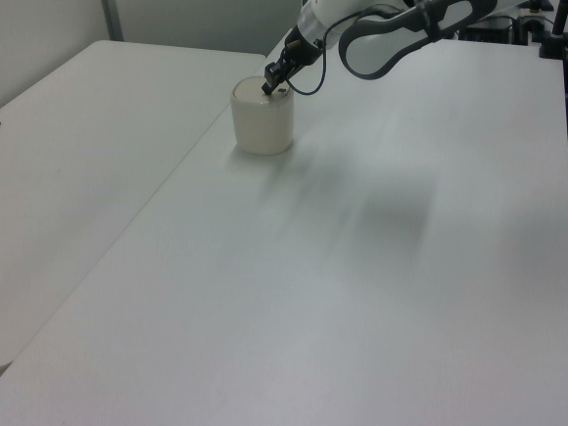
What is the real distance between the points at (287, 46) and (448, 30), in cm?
32.4
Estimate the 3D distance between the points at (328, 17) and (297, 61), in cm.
11.7
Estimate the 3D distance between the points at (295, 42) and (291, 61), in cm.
4.2
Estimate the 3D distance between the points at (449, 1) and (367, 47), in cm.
14.1
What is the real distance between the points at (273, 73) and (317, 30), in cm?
12.6
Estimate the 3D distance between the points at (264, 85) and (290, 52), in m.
0.121
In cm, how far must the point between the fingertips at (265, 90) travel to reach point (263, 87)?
1.8
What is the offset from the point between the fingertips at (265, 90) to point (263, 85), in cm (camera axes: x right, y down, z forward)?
-0.4, -0.7, -2.0
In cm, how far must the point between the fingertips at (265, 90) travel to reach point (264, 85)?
2.3
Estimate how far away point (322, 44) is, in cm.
109.8
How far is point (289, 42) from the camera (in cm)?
114.1
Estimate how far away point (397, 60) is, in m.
0.977
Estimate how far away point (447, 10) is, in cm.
90.7
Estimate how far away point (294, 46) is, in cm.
113.3
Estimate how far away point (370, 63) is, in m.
0.981
